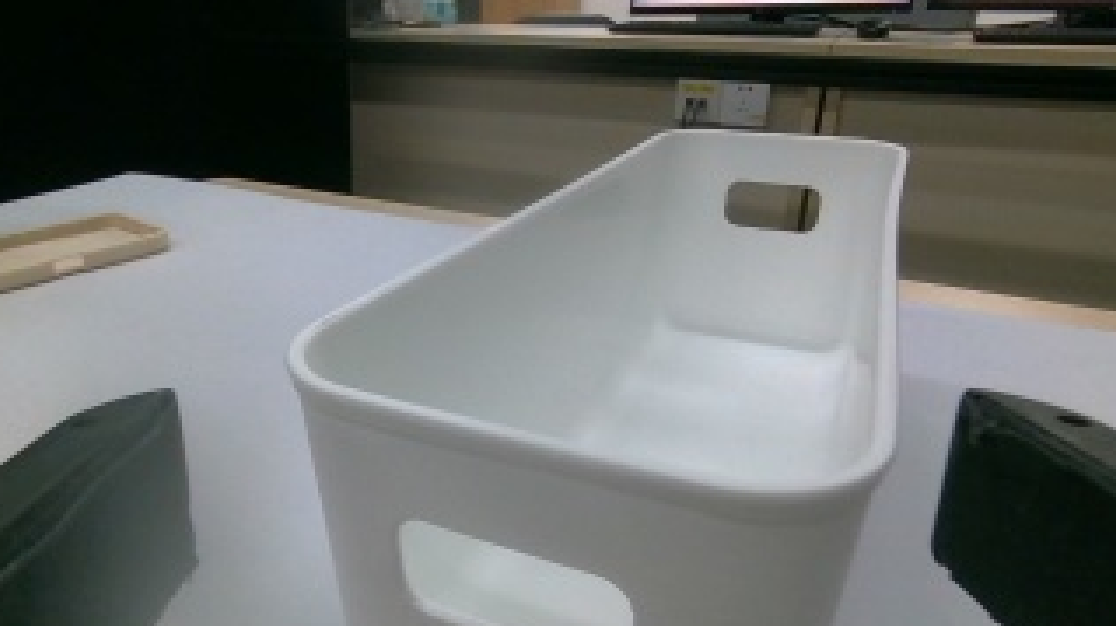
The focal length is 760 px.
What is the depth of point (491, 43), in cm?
126.2
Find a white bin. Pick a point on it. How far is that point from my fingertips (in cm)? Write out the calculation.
Where the fingertips would meet: at (552, 406), depth ≈ 11.2 cm
White bin: at (662, 417), depth ≈ 30.2 cm
Ahead = object depth - fingertip depth = 30.2 - 11.2 = 19.0 cm
Right of the fingertips ≈ 5.9 cm
Down from the fingertips ≈ 1.6 cm
Distance = sqrt(ahead^2 + right^2 + down^2) = sqrt(19.0^2 + 5.9^2 + 1.6^2) = 20.0 cm
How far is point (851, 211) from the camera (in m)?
0.323
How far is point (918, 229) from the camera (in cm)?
138.1
